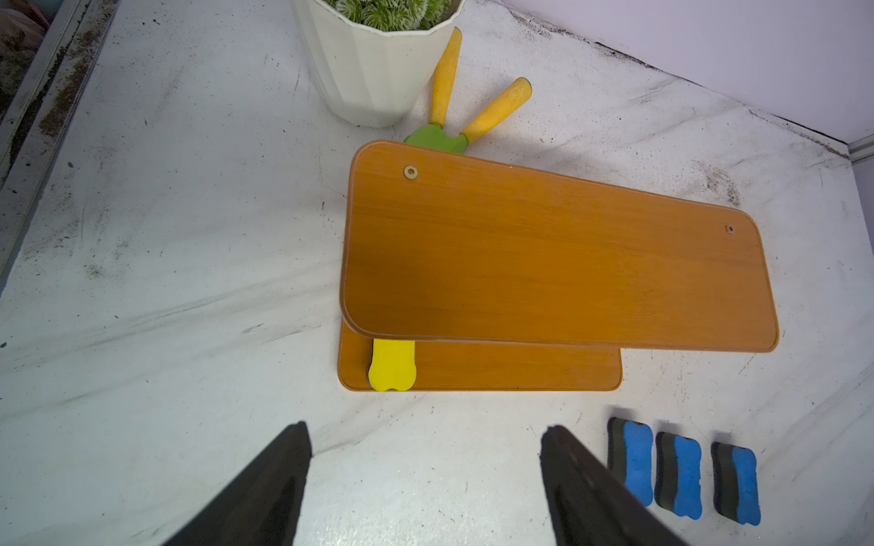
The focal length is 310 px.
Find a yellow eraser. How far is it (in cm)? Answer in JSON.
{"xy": [393, 365], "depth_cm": 25.3}
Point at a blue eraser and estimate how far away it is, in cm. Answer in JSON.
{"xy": [678, 452], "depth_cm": 32.0}
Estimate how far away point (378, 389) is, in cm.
24.6
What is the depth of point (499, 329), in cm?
16.0
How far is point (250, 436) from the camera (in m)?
0.24
